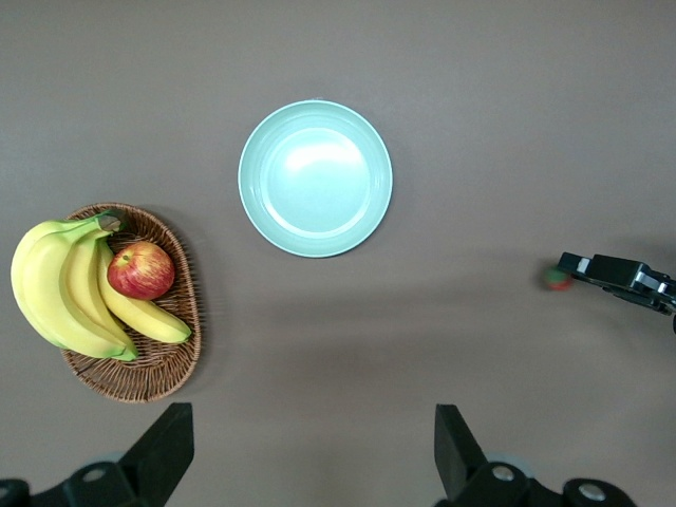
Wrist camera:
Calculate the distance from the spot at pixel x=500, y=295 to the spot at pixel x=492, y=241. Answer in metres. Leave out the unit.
0.075
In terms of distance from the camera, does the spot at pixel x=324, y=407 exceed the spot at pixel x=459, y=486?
Yes
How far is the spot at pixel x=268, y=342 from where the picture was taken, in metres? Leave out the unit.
0.582
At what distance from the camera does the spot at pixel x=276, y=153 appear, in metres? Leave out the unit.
0.535
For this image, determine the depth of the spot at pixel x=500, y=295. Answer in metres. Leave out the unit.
0.555
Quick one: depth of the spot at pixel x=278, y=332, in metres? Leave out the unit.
0.579
